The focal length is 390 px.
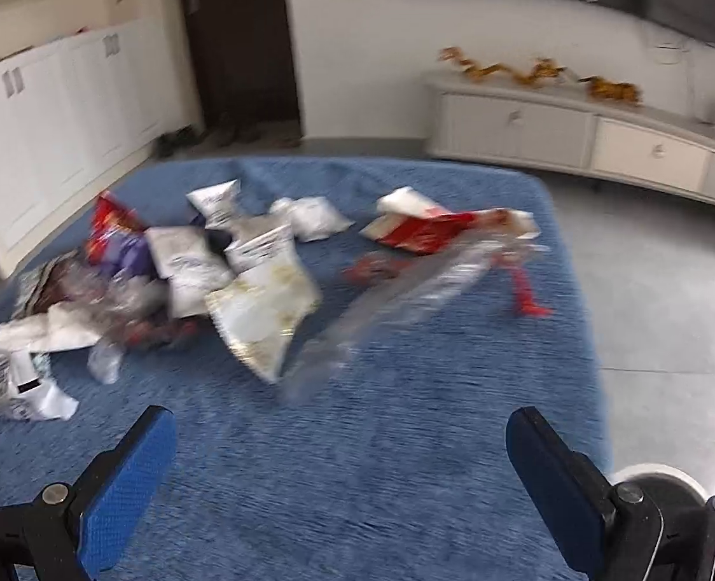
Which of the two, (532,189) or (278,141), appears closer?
(532,189)

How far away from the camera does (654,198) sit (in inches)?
54.69

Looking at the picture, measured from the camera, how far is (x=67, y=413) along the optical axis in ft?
0.675

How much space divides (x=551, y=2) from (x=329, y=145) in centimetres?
120.1

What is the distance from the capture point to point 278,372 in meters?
0.235

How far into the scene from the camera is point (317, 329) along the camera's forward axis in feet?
0.858

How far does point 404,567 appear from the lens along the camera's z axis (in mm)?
141

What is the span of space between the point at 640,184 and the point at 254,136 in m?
1.964

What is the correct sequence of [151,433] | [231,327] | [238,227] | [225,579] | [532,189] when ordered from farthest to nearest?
[532,189] > [238,227] > [231,327] > [225,579] > [151,433]

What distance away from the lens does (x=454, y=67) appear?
1375 millimetres

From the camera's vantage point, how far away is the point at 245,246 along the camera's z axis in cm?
28.5

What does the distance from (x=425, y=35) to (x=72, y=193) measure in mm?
1830

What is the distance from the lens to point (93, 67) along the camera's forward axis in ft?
4.859

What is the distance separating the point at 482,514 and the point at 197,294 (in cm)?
21.5

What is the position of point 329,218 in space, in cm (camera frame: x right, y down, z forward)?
(-2.5, -6.6, 35.3)

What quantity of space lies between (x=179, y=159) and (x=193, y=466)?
2235mm

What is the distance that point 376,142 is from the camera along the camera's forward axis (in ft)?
5.507

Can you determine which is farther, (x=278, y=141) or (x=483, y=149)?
(x=278, y=141)

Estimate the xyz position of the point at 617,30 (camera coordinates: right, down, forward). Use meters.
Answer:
(1.087, -1.079, 1.076)

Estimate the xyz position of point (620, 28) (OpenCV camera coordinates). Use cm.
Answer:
(110.3, -108.7, 106.8)

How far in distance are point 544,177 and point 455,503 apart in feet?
5.339

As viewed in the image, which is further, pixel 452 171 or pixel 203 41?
pixel 203 41

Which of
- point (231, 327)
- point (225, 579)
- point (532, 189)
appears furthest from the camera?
point (532, 189)
